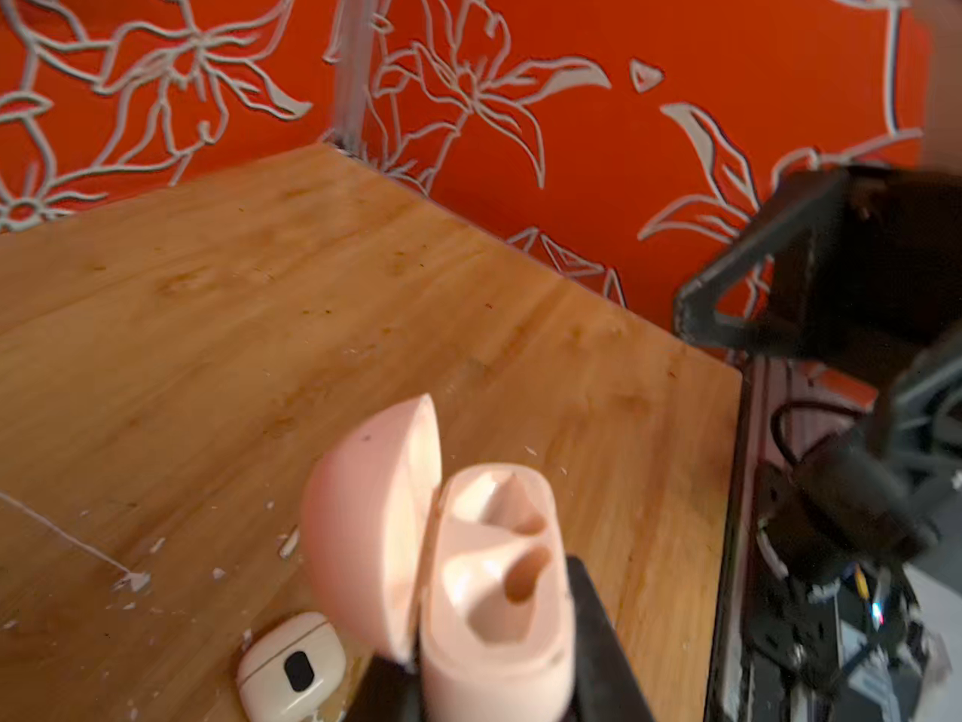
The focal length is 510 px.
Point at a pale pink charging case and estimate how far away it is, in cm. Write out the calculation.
Location: (452, 569)
Endpoints: (371, 645), (554, 503)
Size in the image = √((554 - 371)² + (645 - 503)²) = 232 px
Real size ≈ 3.2 cm
Depth = focal length · real size / size in the image = 510 · 3.2 / 232 = 7.0 cm
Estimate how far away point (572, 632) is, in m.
0.067
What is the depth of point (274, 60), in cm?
70.8
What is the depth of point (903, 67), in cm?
53.0
